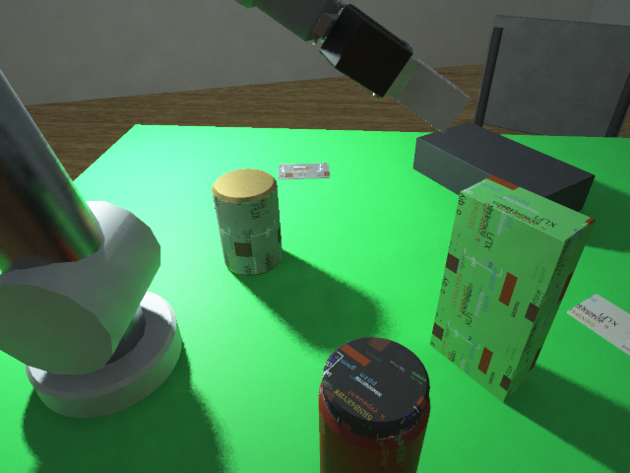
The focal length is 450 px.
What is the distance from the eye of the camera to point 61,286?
0.32m

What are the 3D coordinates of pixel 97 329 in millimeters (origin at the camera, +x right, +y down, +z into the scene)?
(-163, 70, 339)

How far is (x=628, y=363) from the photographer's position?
1.420 ft

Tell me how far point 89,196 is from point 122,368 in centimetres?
40.1

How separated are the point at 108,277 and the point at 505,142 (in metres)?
0.60

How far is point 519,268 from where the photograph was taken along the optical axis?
0.33m

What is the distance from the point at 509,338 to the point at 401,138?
1.843 feet

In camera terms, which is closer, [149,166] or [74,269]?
[74,269]

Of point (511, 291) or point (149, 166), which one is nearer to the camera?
point (511, 291)

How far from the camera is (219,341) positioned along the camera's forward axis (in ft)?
1.52

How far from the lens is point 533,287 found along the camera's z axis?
1.079 ft

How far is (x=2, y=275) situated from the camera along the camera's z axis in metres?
0.34

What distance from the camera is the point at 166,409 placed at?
0.40 meters

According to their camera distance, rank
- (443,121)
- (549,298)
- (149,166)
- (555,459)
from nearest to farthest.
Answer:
(443,121) < (549,298) < (555,459) < (149,166)

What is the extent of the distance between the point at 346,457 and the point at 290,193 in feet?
1.60

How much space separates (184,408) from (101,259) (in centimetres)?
15.2

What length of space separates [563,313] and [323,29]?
0.41 m

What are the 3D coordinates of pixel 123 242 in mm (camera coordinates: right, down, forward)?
(-163, 5, 384)

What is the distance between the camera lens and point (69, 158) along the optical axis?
254.5 cm

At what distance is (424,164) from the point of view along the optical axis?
0.73m

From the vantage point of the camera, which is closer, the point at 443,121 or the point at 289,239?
the point at 443,121

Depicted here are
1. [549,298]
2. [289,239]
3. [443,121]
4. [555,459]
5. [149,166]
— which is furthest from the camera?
[149,166]

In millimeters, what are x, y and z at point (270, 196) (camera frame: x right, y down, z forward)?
(-49, -44, 495)
